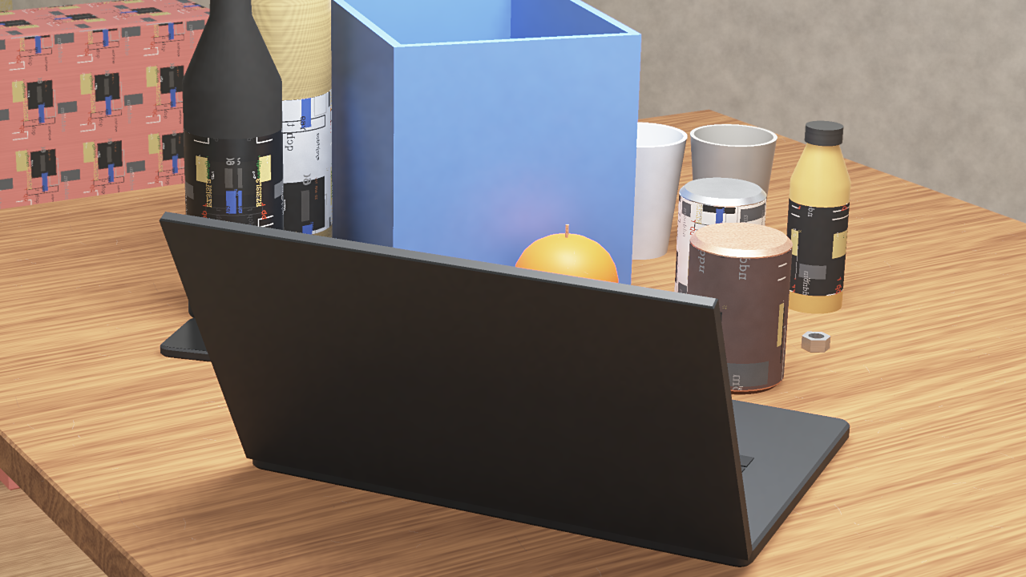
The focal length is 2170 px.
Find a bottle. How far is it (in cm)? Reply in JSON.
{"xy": [818, 221], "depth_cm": 172.1}
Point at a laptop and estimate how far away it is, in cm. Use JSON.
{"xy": [494, 389], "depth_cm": 127.6}
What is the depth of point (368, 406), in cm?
133.5
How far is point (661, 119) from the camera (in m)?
2.331
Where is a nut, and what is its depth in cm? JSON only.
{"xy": [815, 341], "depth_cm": 165.8}
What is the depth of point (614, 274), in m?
1.669
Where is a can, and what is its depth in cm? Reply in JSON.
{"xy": [746, 297], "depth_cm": 154.6}
